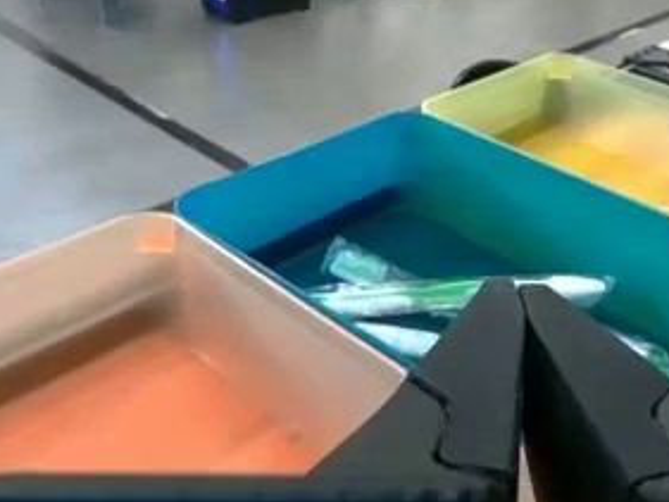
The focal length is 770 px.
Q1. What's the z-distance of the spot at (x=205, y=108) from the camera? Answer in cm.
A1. Its depth is about 277 centimetres.

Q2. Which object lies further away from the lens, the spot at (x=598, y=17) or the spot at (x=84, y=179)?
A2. The spot at (x=598, y=17) sits farther back.

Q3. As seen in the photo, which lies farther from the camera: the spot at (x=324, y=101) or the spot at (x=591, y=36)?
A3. My answer is the spot at (x=591, y=36).

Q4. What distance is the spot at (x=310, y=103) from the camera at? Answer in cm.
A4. 283 centimetres from the camera.

